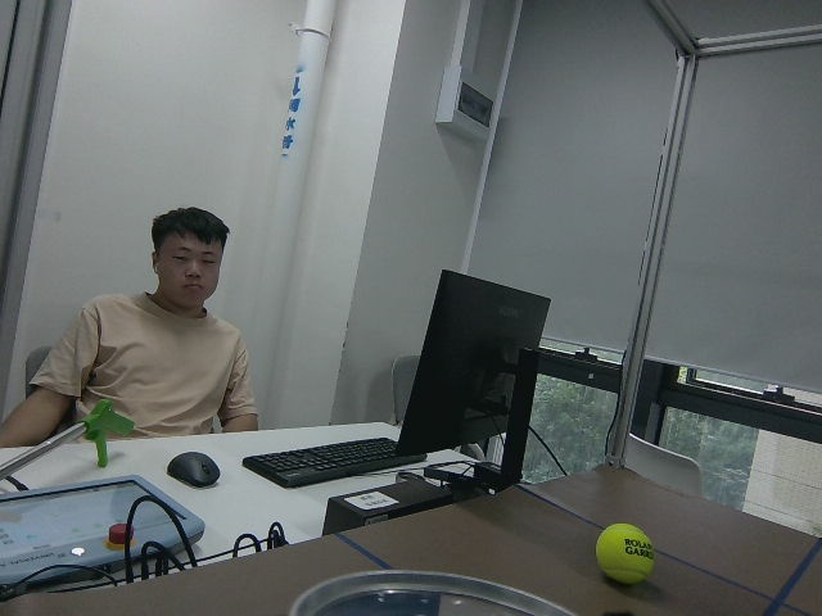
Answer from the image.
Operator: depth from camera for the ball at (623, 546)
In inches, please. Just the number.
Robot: 27.6
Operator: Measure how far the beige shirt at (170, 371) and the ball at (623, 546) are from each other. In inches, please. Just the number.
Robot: 49.4
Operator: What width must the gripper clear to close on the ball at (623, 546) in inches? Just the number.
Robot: 2.6
